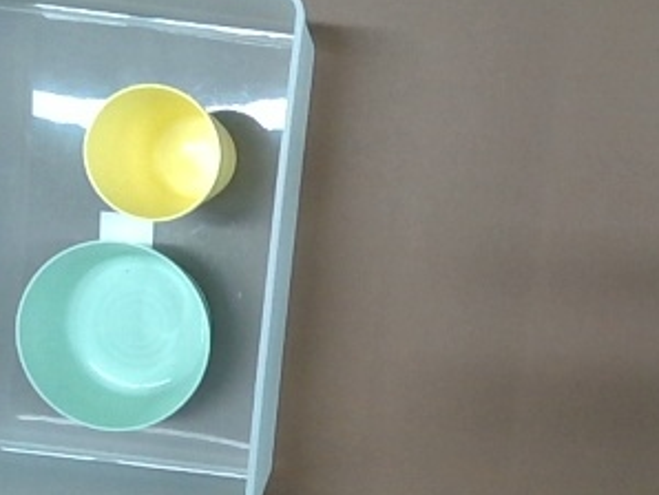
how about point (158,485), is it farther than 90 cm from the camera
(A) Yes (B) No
B
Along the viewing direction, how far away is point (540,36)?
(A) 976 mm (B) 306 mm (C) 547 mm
C
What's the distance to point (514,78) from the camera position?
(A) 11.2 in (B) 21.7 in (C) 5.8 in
B
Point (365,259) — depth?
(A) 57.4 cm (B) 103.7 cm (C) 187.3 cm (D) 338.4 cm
A
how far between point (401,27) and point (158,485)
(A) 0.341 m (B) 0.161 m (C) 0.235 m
A
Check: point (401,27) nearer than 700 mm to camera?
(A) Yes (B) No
A
